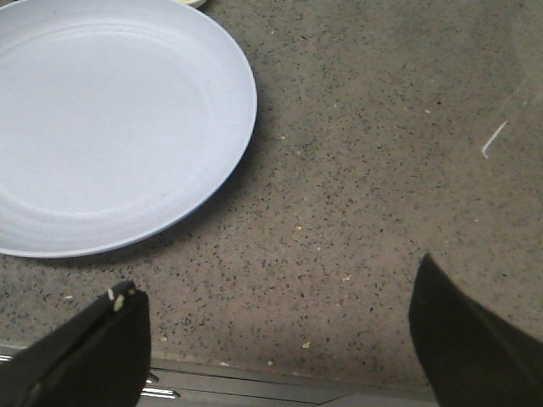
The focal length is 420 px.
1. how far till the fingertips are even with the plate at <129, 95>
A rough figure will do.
Around 0.22 meters to go.
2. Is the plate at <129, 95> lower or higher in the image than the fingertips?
In the image, the plate at <129, 95> appears higher than the fingertips.
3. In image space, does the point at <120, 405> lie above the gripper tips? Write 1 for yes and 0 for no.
0.
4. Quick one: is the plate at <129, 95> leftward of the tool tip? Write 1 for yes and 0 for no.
1
